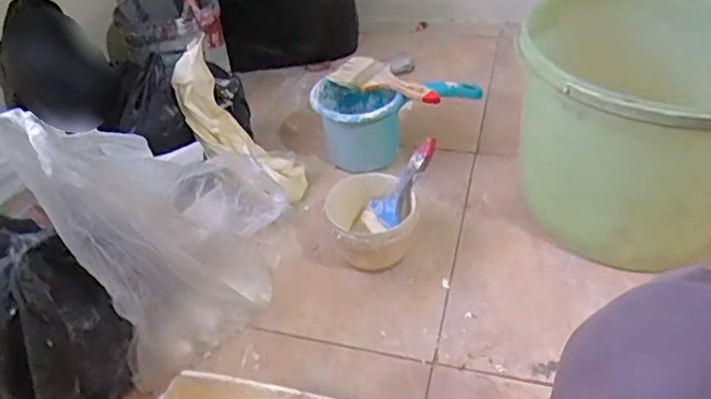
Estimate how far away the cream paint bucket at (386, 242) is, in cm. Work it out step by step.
Edge pixels: (372, 172), (372, 271)
Real size across the view ≈ 13.1 cm
Apparent size = 271 - 172 = 99 px
Focal length ≈ 580 px
Depth = focal length × real size / apparent size = 580 × 13.1 / 99 = 76.7 cm
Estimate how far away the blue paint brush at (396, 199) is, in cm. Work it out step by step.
Edge pixels: (436, 141), (362, 223)
Real size across the view ≈ 14.3 cm
Apparent size = √((436 - 362)² + (223 - 141)²) = 110 px
Depth = focal length × real size / apparent size = 580 × 14.3 / 110 = 75.4 cm
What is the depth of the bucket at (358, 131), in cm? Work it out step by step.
Edge pixels: (309, 101), (407, 101)
Real size across the view ≈ 15.6 cm
Apparent size = 407 - 309 = 98 px
Depth = focal length × real size / apparent size = 580 × 15.6 / 98 = 92.3 cm
